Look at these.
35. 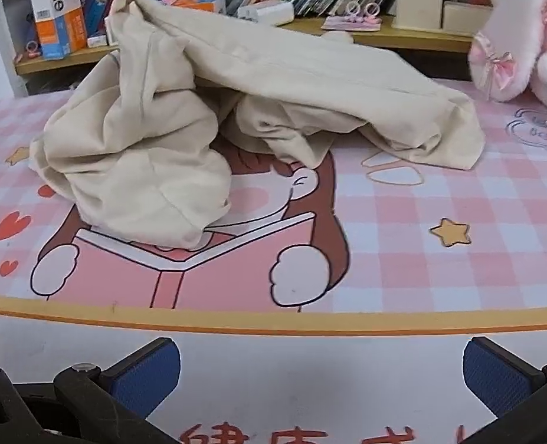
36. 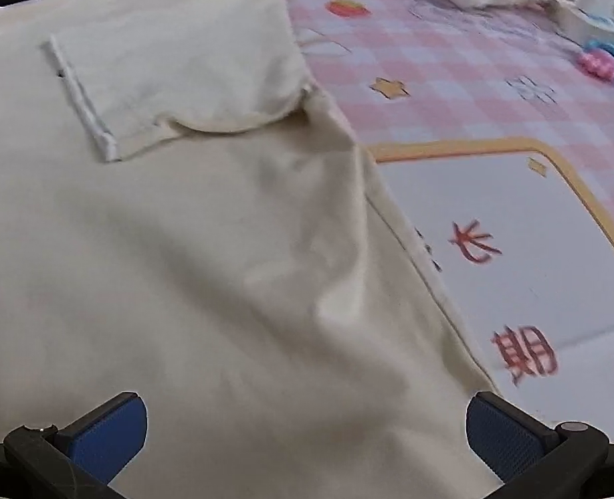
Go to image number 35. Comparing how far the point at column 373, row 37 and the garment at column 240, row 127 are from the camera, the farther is the point at column 373, row 37.
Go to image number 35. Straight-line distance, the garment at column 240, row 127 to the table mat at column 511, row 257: 204 mm.
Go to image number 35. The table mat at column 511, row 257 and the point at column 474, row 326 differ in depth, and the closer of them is the point at column 474, row 326.
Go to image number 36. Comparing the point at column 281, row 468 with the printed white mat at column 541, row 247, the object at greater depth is the printed white mat at column 541, row 247.
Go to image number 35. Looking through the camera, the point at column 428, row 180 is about 293 mm away.
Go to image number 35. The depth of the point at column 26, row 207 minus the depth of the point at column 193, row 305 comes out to 93 mm.
